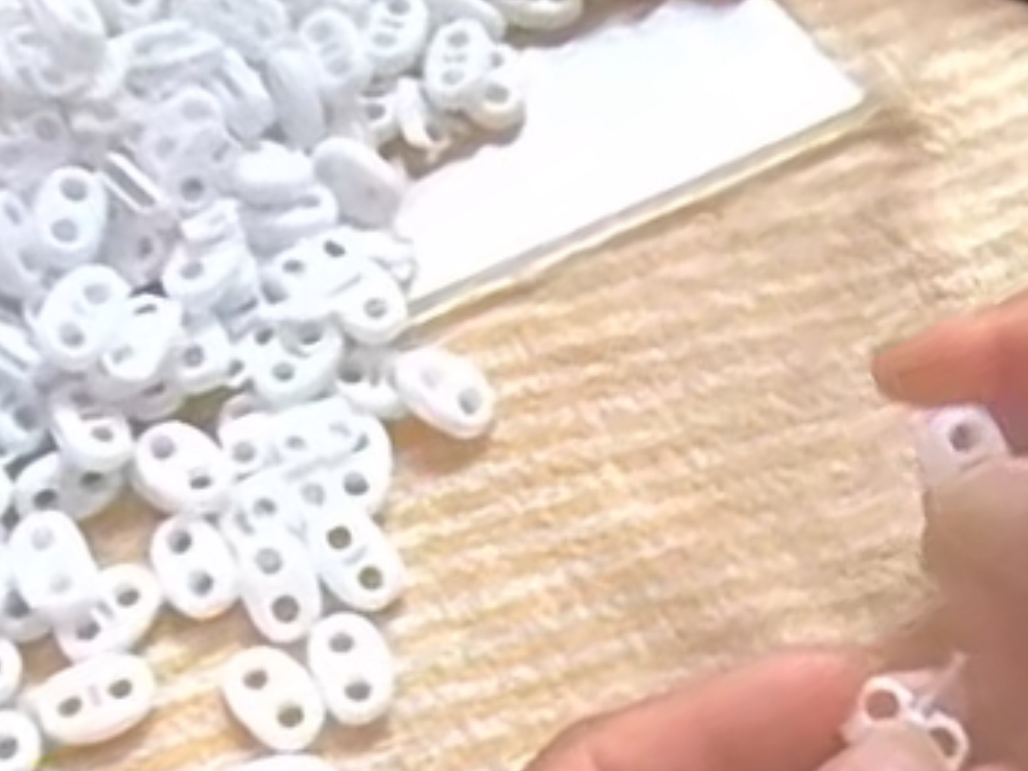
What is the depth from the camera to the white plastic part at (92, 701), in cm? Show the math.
Edges: (30, 701), (154, 701)
Real span across the view ~ 2.4 cm
Span in the image = 154 - 30 = 124 px
Focal length ~ 1750 px
Depth = focal length * real span / span in the image = 1750 * 2.4 / 124 = 33.9 cm
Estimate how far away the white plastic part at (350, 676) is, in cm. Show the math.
Edges: (350, 612), (350, 727)
Real span across the view ~ 2.3 cm
Span in the image = 727 - 612 = 115 px
Depth = focal length * real span / span in the image = 1750 * 2.3 / 115 = 35.0 cm
